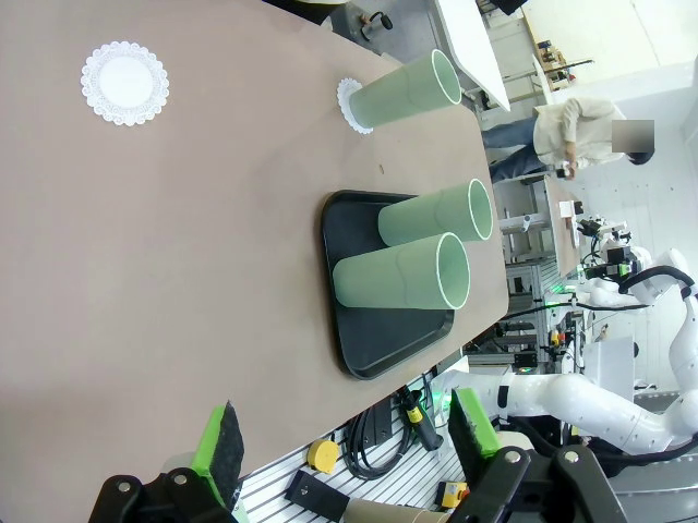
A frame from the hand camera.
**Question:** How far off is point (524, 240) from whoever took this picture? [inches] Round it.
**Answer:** About 167in

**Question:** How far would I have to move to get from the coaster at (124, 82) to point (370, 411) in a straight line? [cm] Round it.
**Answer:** About 69cm

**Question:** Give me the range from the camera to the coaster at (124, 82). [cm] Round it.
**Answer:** About 31cm

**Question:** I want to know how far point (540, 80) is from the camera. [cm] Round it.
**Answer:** About 294cm

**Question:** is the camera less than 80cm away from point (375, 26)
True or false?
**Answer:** False

